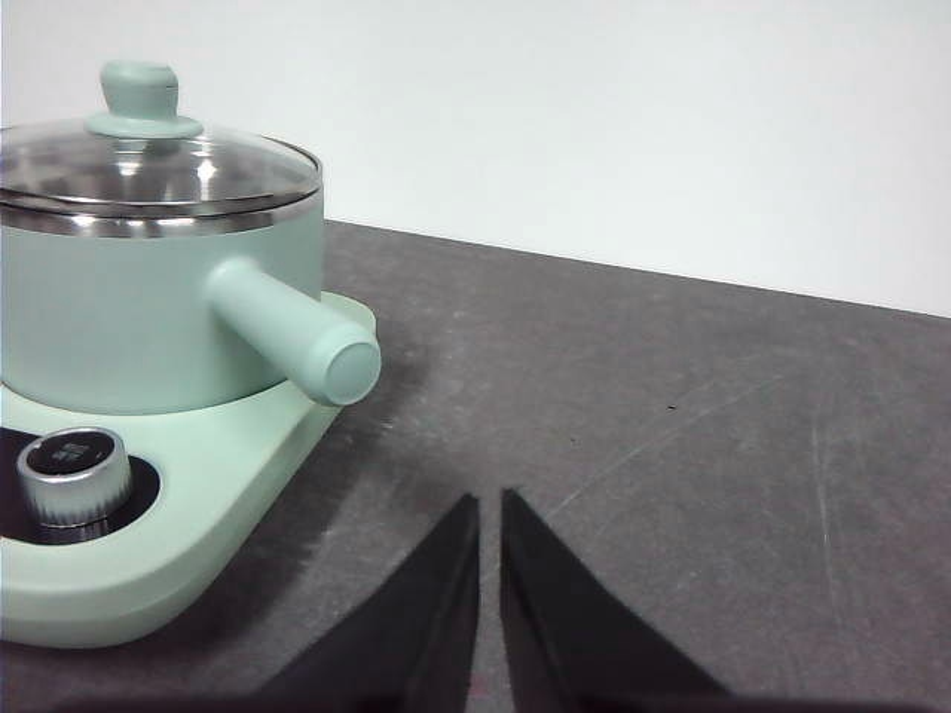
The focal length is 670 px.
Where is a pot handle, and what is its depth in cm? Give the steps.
Pixel: (293, 334)
Edges: (270, 362), (313, 298)
Apparent span = sqrt((313 - 270)**2 + (362 - 298)**2) = 77 px
Actual span ~ 2.9 cm
Distance from the camera = focal length * actual span / apparent span = 670 * 2.9 / 77 = 25.2 cm
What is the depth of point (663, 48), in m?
0.63
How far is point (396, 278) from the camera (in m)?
0.62
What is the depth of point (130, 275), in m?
0.26
